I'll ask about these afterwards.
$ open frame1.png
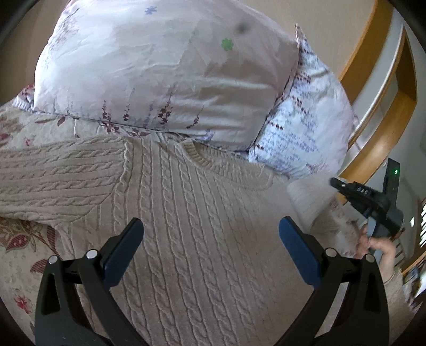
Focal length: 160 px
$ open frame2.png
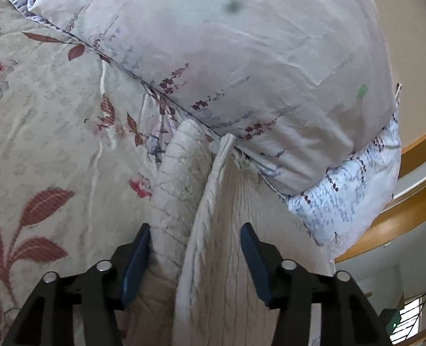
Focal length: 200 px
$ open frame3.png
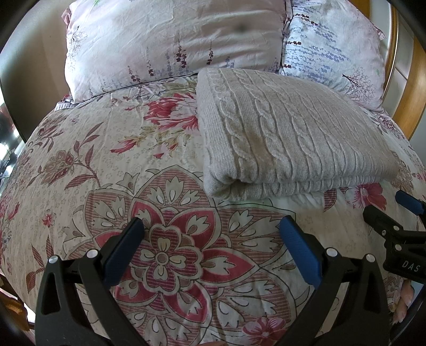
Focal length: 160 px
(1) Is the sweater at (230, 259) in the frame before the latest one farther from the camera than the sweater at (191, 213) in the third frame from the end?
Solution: no
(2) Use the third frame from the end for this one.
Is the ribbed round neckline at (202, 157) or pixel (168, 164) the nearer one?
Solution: pixel (168, 164)
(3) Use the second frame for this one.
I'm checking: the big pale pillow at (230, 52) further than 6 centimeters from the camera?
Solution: yes
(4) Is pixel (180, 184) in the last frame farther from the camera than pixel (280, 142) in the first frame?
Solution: no
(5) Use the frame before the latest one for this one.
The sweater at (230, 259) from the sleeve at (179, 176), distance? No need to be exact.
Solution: 9 centimeters
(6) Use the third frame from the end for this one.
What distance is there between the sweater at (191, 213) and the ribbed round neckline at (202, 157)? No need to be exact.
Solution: 13 centimeters
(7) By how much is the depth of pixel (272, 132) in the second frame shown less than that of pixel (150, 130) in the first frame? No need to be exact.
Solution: 6 centimeters
